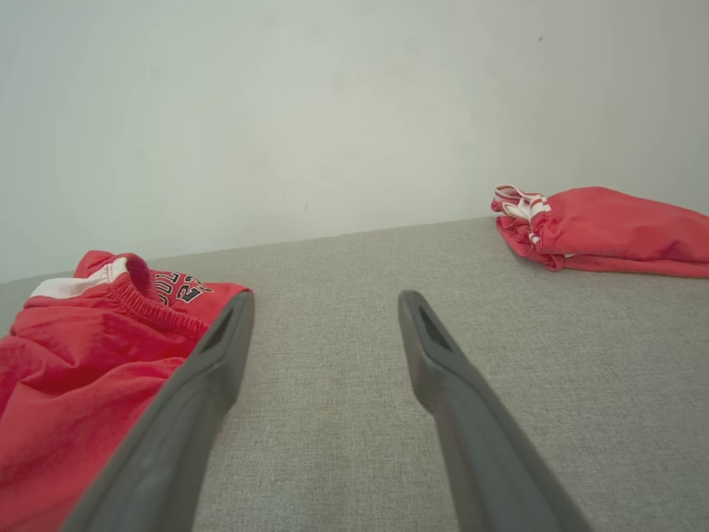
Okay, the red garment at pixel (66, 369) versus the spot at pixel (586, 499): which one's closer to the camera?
spot at pixel (586, 499)
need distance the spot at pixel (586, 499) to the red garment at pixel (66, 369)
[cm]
29.0
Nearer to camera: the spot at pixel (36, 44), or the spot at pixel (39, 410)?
spot at pixel (39, 410)
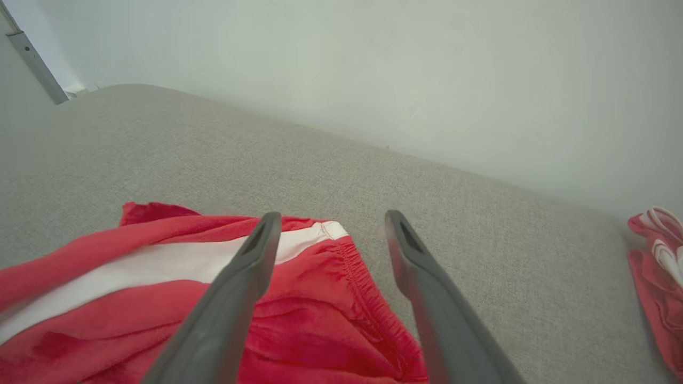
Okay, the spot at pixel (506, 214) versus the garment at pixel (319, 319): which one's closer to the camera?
garment at pixel (319, 319)
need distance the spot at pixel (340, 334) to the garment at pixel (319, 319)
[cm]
1.5
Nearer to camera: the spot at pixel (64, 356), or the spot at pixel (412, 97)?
spot at pixel (64, 356)
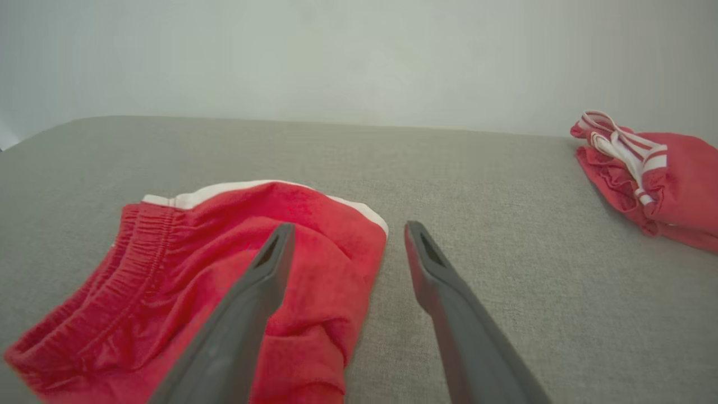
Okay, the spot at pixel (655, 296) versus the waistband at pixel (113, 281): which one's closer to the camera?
waistband at pixel (113, 281)
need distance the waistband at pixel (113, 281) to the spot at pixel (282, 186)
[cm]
9.8
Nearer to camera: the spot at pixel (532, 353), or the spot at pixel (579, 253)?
spot at pixel (532, 353)
